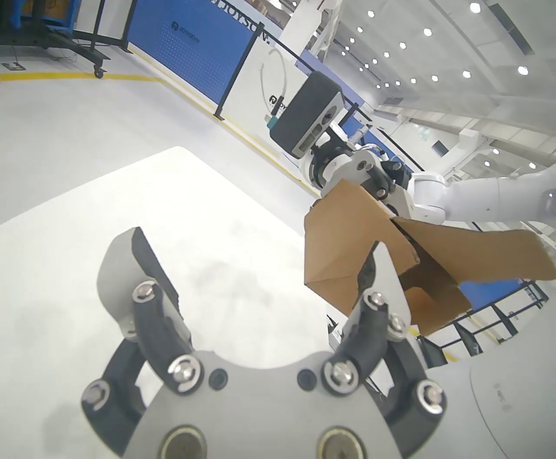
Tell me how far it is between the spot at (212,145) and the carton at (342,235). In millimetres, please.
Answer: 2357mm.
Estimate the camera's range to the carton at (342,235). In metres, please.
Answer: 0.159m.
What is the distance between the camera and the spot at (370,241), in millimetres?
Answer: 134mm.
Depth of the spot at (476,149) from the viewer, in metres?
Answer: 4.129m.
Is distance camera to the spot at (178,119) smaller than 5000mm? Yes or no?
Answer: Yes.
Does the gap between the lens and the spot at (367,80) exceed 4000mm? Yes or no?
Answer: Yes.
